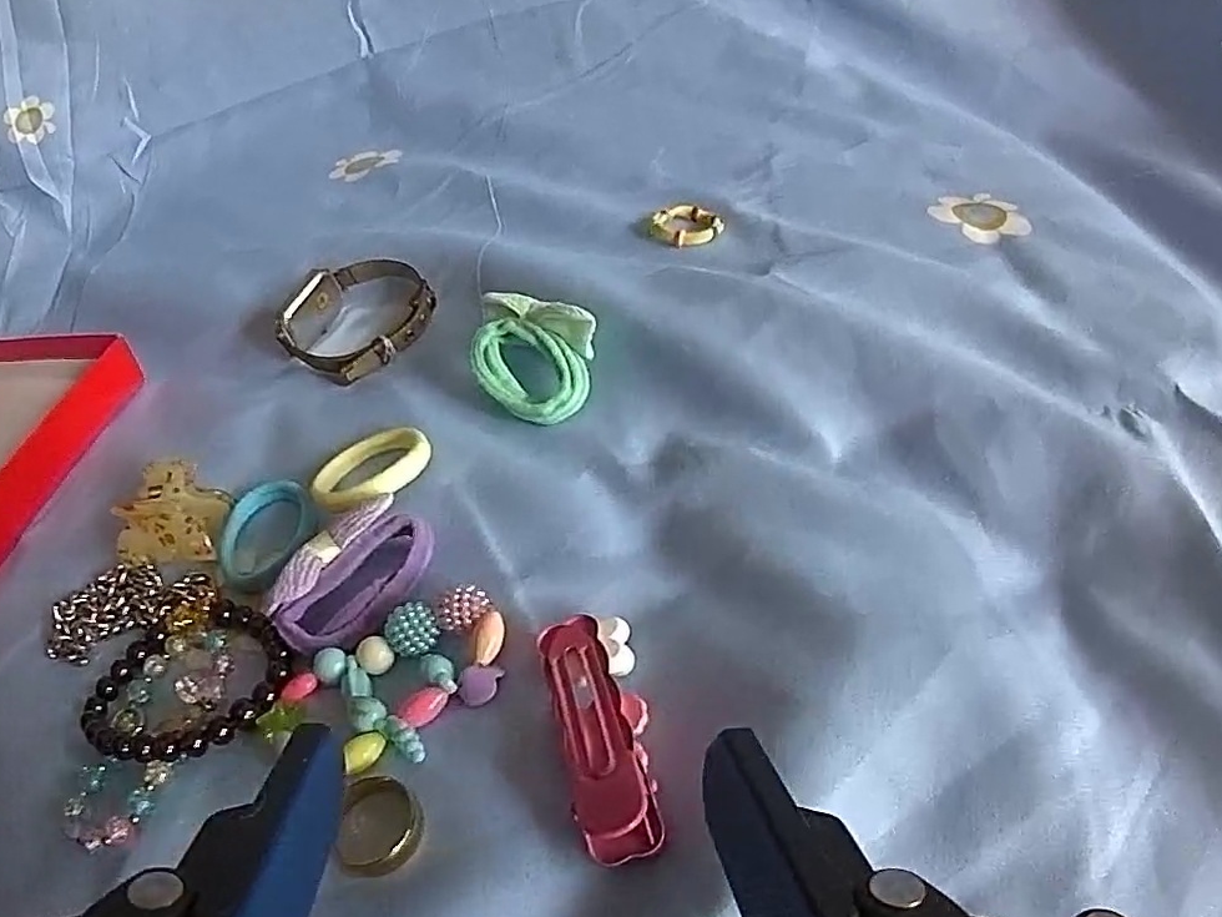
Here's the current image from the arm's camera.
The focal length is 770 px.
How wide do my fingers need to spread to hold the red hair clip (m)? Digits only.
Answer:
0.017
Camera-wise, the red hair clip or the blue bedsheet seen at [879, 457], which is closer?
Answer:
red hair clip
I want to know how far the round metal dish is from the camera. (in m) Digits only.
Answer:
0.155
